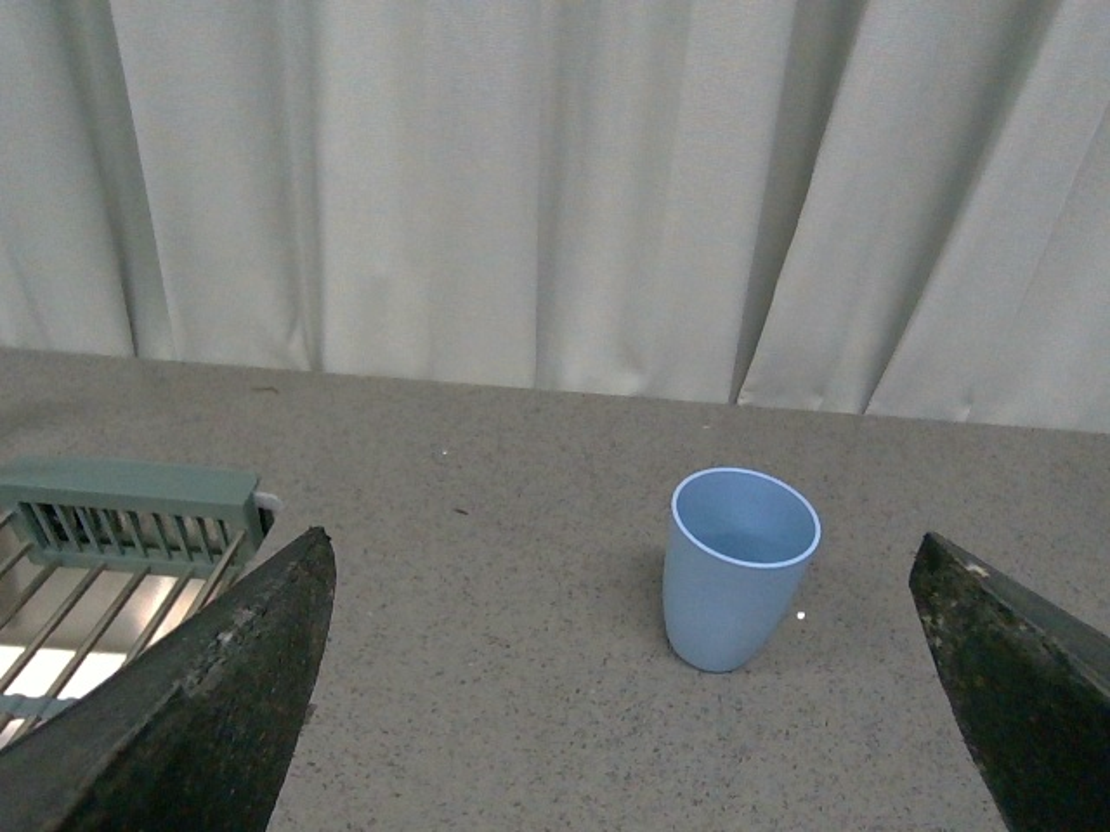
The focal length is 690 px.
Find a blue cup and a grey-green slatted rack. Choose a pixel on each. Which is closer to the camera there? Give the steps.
Blue cup: pixel (737, 569), depth ≈ 34.1 cm
Grey-green slatted rack: pixel (122, 522), depth ≈ 50.9 cm
Depths: 34.1 < 50.9
Closer: blue cup
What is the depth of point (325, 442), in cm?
57.5
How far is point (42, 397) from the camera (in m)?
0.604
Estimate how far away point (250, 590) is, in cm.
8.2
